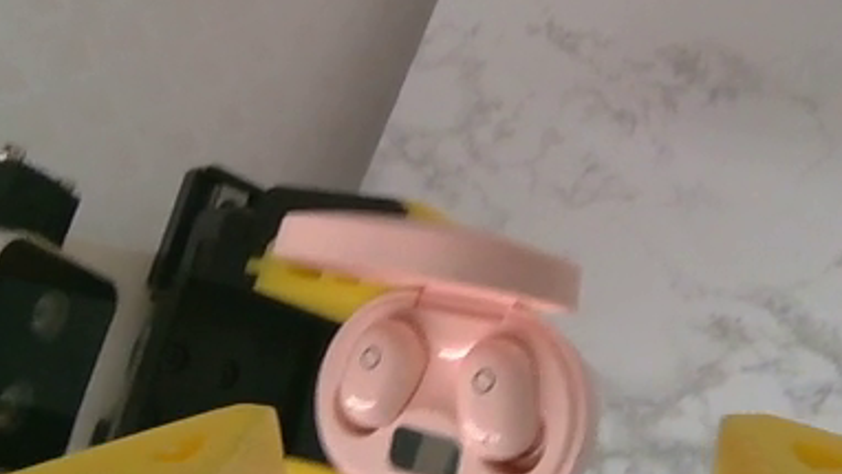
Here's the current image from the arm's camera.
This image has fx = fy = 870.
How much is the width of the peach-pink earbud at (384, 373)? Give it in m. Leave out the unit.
0.014
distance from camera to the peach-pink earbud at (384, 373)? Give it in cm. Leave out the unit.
16.8
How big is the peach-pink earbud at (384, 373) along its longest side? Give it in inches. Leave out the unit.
0.8
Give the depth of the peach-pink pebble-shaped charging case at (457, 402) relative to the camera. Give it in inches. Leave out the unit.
6.4
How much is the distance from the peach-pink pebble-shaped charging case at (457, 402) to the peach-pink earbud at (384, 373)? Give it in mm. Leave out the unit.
15
